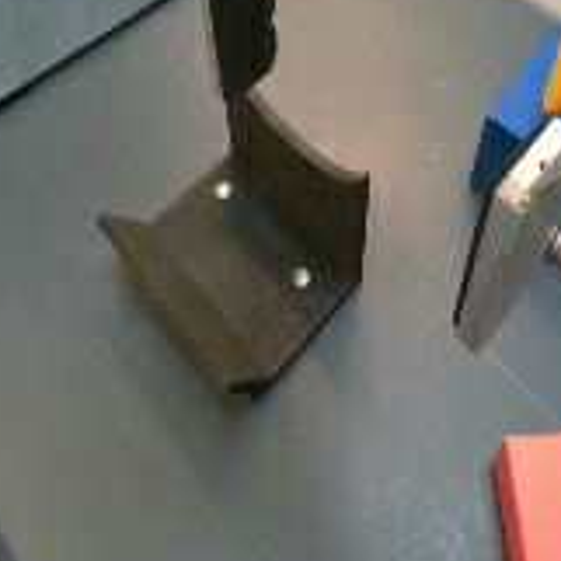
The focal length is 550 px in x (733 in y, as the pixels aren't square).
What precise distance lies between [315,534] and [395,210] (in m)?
0.17

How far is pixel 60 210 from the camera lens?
1.256 ft

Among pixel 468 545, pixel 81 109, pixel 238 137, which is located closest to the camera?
pixel 468 545

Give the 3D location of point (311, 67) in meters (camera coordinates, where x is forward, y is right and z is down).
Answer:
(0.432, 0.025, -0.127)

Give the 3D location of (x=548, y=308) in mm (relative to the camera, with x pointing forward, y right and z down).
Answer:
(324, 166, 13)

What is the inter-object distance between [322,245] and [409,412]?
9.6cm

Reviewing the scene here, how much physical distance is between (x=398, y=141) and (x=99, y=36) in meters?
0.25

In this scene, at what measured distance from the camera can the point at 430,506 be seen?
27.9cm

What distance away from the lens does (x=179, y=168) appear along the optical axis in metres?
0.39

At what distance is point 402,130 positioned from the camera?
1.302 feet

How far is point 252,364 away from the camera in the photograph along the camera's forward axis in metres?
0.31

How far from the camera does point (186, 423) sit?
1.017 feet

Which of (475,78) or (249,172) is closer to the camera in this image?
(249,172)

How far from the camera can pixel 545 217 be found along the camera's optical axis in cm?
10.5

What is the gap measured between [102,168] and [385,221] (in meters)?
0.20

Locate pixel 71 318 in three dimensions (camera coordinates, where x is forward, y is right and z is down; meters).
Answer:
(0.345, -0.128, 0.018)

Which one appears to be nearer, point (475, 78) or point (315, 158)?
point (315, 158)

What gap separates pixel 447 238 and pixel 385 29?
168 millimetres

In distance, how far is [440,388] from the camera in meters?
0.31

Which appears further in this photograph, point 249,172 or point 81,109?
point 81,109

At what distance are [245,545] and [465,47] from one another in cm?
33.5

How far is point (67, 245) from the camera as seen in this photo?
1.213 feet

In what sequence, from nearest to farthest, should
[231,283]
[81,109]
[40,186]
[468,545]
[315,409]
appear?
[468,545], [315,409], [231,283], [40,186], [81,109]
